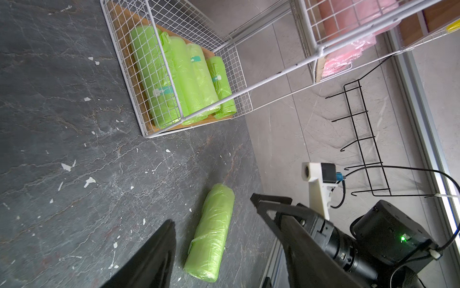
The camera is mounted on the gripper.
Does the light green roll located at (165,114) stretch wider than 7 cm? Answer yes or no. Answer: No
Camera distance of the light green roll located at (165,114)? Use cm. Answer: 22.5
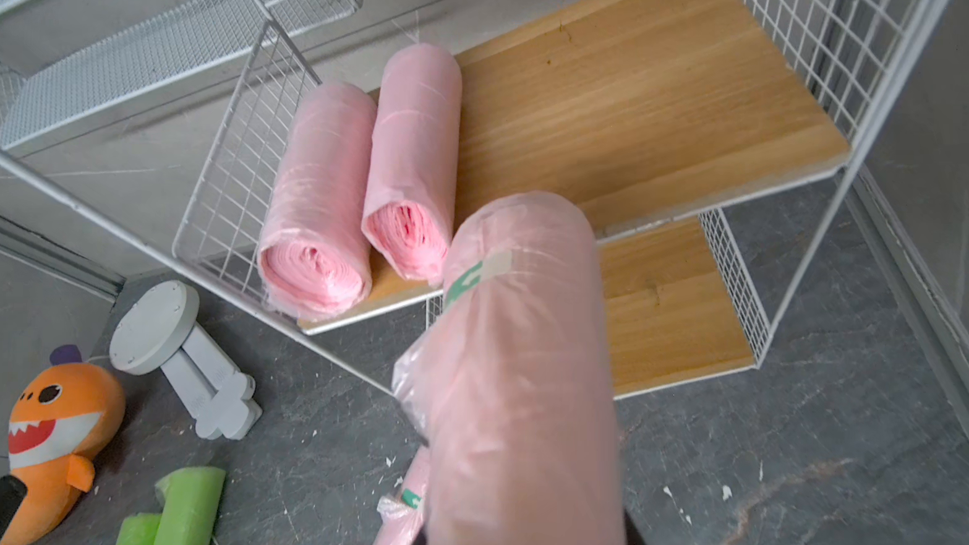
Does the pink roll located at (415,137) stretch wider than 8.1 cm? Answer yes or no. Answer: No
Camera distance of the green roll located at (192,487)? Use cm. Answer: 44.7
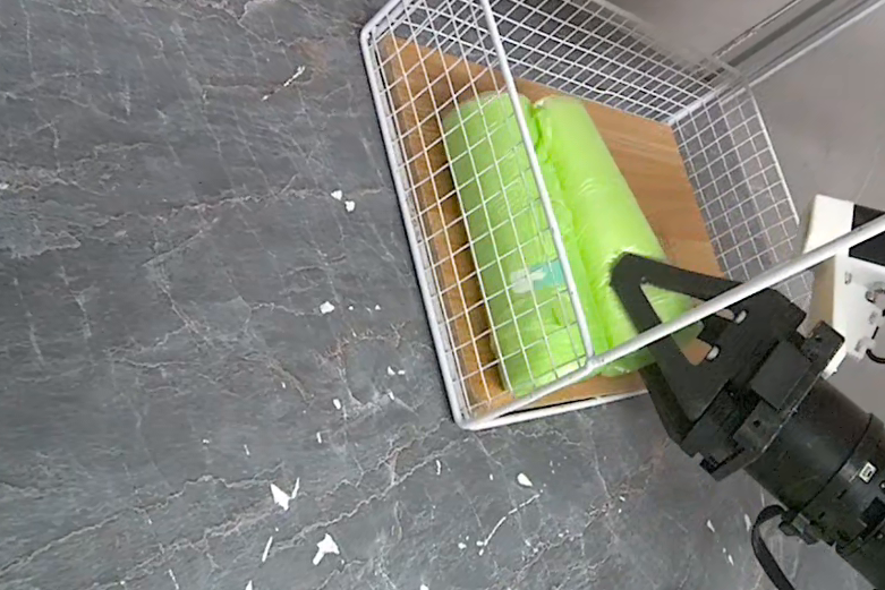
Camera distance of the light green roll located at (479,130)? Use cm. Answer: 35.1
